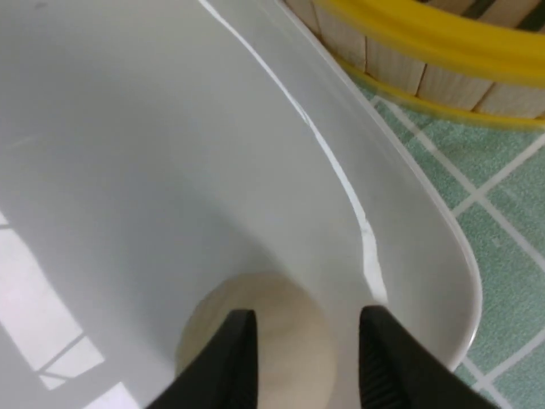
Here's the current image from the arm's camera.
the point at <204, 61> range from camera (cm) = 19.3
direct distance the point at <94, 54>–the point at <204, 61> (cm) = 4.5
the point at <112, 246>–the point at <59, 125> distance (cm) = 5.2
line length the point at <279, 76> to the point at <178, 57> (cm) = 4.0
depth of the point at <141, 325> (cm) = 19.2
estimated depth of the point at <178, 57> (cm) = 19.5
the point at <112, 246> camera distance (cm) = 19.6
